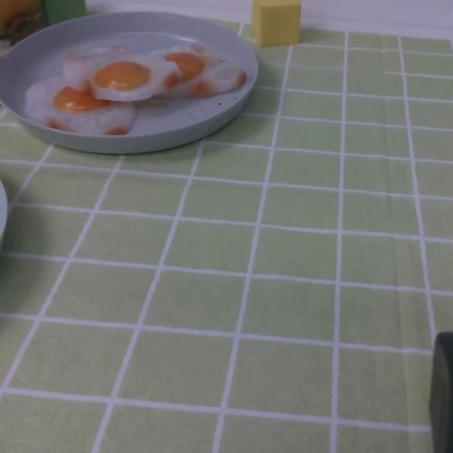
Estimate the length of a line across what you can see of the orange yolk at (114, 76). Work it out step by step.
True size: about 4.0 cm
Edge pixels: (94, 76), (151, 76)
Apparent size = 151 - 94 = 57 px
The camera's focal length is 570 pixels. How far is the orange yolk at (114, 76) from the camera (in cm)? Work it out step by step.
Distance = focal length * true size / apparent size = 570 * 4.0 / 57 = 40.0 cm
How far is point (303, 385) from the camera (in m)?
0.258
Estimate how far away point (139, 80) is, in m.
0.401
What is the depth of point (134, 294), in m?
0.290
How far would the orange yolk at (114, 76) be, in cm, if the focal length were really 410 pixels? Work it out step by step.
Distance = focal length * true size / apparent size = 410 * 4.0 / 57 = 28.8 cm
